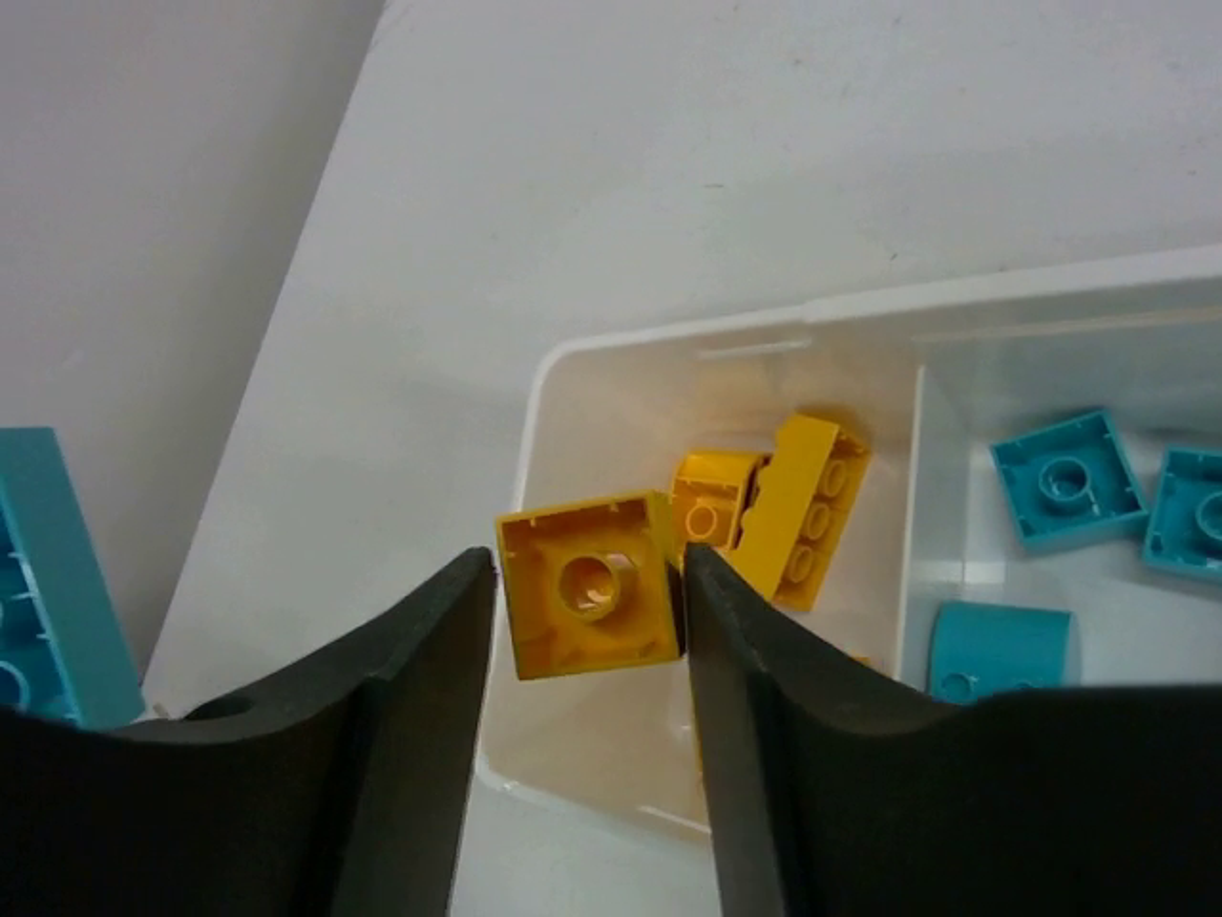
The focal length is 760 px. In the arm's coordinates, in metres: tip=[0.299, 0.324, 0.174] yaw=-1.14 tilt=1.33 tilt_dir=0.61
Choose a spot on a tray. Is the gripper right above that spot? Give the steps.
Tray: pixel (667, 342)
Going straight down, the gripper lands at: (588, 561)
Gap right in the image: about -0.015 m, after correcting for the viewing angle (in raw pixels, the point is right of the landing spot)
Gap up in the image: about 0.083 m
Image right, in the arm's axes = (cos(yaw), sin(yaw)) = (cos(-1.14), sin(-1.14)) = (0.418, -0.909)
Image up, in the arm's axes = (-sin(yaw), cos(yaw)) = (0.909, 0.418)
Move = gap right * image right + gap up * image up = -0.015 * (0.418, -0.909) + 0.083 * (0.909, 0.418) = (0.069, 0.048) m
Target = tip + move = (0.299, 0.324) + (0.069, 0.048) = (0.368, 0.372) m
Distance to move = sqrt(0.069^2 + 0.048^2) = 0.084 m
Lined up (within 0.02 m)? 0.084 >= 0.02, so no
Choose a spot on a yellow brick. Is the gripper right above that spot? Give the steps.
Yellow brick: pixel (589, 585)
Going straight down, the gripper lands at: (588, 561)
Gap right in the image: about 0.005 m
Gap up in the image: about -0.007 m
Image right, in the arm's axes = (cos(yaw), sin(yaw)) = (cos(-1.14), sin(-1.14)) = (0.418, -0.909)
Image up, in the arm's axes = (-sin(yaw), cos(yaw)) = (0.909, 0.418)
Move = gap right * image right + gap up * image up = 0.005 * (0.418, -0.909) + (-0.007) * (0.909, 0.418) = (-0.004, -0.007) m
Target = tip + move = (0.299, 0.324) + (-0.004, -0.007) = (0.295, 0.317) m
Distance to move = sqrt((-0.004)^2 + (-0.007)^2) = 0.008 m
Lined up (within 0.02 m)? 0.008 < 0.02, so yes
